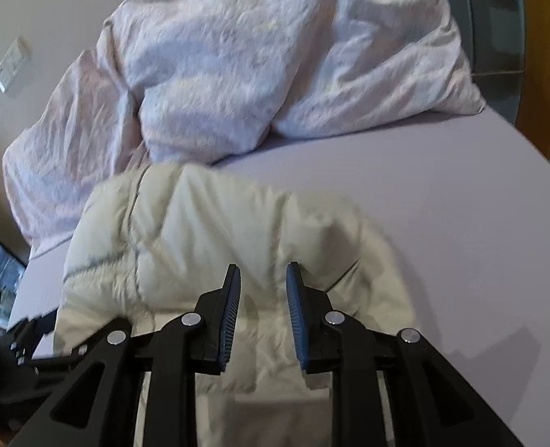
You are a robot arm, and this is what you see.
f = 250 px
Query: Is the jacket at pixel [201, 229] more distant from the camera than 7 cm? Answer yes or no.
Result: yes
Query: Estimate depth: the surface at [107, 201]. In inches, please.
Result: approximately 6.7 in
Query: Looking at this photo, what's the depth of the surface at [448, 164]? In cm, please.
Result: approximately 25.2 cm
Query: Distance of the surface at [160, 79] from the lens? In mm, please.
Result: approximately 319 mm
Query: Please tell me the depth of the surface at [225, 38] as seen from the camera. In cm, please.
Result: approximately 25.8 cm
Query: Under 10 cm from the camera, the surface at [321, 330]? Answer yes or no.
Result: yes
